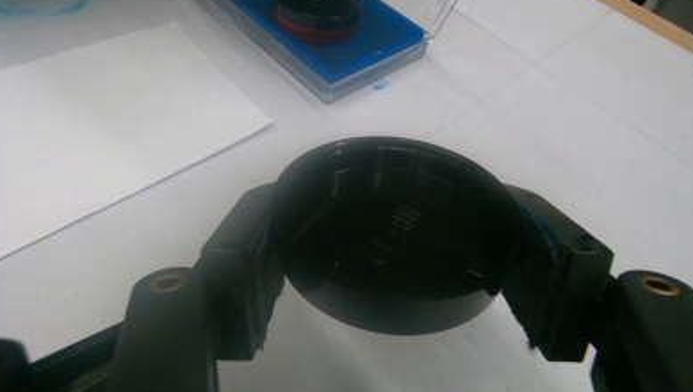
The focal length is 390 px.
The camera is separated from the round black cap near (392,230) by 4.2 in.
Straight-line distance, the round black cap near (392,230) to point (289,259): 1.3 in.
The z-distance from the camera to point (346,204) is 4.6 in.
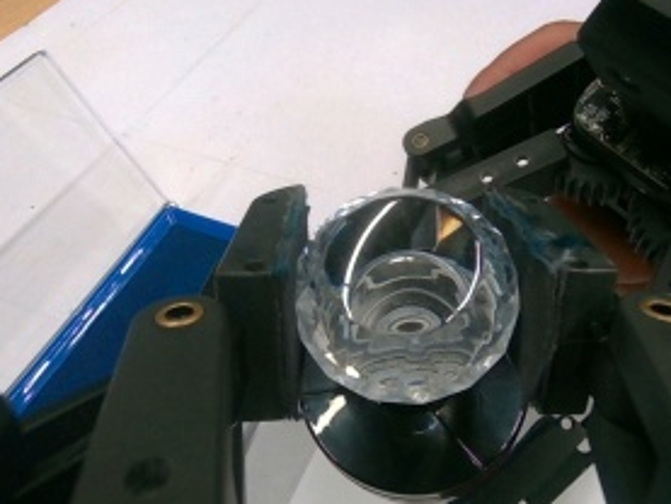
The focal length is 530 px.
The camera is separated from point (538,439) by 4.4 in.
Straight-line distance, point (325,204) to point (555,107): 5.9 in.
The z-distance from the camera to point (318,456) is 7.9 in.
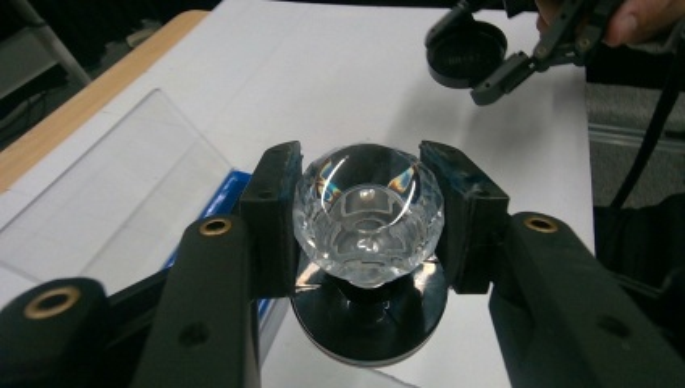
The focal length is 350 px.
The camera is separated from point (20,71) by 53.7 in.
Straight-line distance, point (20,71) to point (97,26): 21.3 in.
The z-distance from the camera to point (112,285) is 10.1 in.
